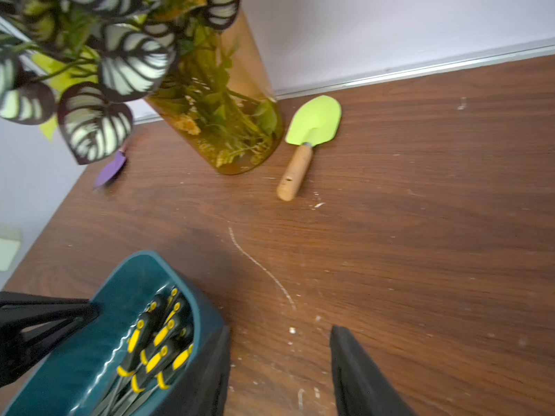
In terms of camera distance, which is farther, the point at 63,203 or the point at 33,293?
the point at 63,203

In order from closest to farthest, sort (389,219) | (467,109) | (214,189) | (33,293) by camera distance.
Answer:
1. (389,219)
2. (467,109)
3. (214,189)
4. (33,293)

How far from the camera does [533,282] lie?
0.617 ft

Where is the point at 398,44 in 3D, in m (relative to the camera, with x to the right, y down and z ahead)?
(0.166, -0.211, 0.334)

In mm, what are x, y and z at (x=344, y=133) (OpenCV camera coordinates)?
(91, -96, 330)

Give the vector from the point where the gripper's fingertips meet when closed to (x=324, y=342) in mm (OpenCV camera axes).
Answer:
(47, 65, 123)

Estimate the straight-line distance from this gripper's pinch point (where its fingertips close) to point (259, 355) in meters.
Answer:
0.163

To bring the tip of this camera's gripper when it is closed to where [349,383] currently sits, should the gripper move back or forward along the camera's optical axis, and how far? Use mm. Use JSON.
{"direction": "back", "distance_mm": 23}

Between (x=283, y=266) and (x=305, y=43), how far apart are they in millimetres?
313

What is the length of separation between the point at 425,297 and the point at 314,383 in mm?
118

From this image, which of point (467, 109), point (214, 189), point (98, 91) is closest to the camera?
point (98, 91)

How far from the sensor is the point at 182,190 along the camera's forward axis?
1.341 feet

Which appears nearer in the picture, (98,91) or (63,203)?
(98,91)

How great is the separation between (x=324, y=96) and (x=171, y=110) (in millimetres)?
229

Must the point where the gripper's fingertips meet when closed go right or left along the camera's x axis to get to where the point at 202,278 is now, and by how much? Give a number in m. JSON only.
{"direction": "left", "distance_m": 0.095}

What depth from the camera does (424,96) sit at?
31.1 cm

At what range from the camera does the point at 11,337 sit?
0.204 metres

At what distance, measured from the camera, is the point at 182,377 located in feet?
0.205

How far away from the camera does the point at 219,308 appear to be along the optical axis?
10.72 inches

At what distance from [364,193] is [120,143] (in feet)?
0.853

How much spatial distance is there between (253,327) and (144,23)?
0.899 feet

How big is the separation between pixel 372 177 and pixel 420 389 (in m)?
0.190

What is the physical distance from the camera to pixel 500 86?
0.279m

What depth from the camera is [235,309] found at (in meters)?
0.265

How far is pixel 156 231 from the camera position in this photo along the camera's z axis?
0.383 meters

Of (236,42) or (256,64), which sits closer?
(236,42)

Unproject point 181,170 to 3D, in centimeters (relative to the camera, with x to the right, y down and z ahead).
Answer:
(-18.4, -6.7, 44.0)
